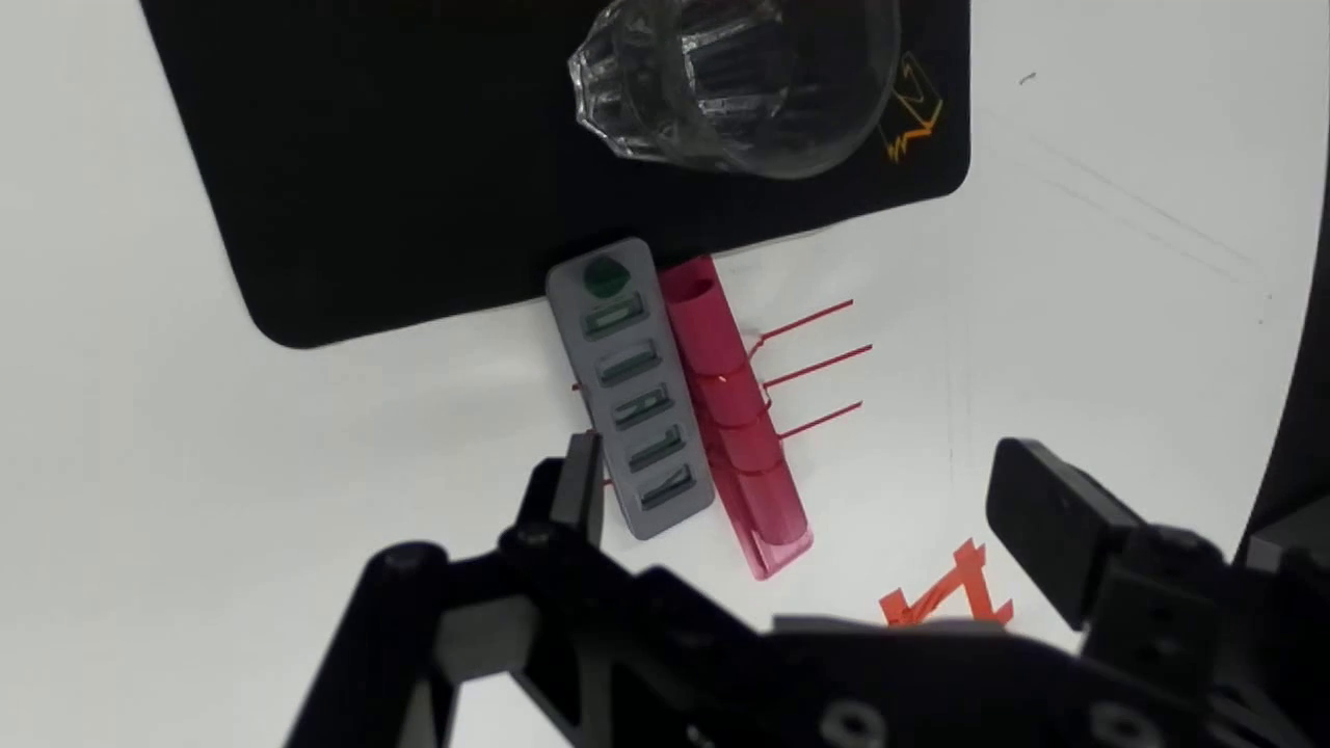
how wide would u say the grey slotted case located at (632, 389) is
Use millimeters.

50 millimeters

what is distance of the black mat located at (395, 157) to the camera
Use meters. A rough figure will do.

0.28 meters

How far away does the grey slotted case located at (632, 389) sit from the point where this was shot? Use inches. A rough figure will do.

13 inches

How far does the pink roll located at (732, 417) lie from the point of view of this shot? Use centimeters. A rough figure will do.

35 centimeters

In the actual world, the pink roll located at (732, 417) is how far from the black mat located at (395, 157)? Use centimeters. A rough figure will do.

19 centimeters

